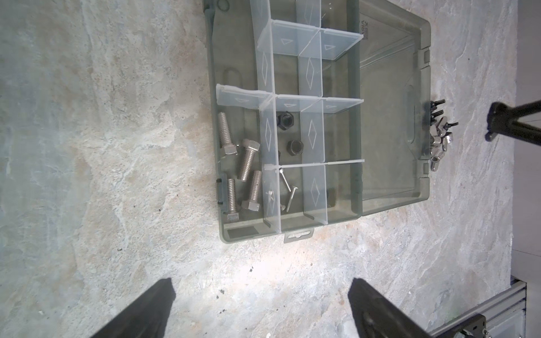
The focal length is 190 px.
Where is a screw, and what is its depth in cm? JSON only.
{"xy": [250, 144], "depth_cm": 23.6}
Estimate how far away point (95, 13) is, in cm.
19.7
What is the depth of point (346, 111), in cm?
30.4
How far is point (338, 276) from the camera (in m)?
0.318
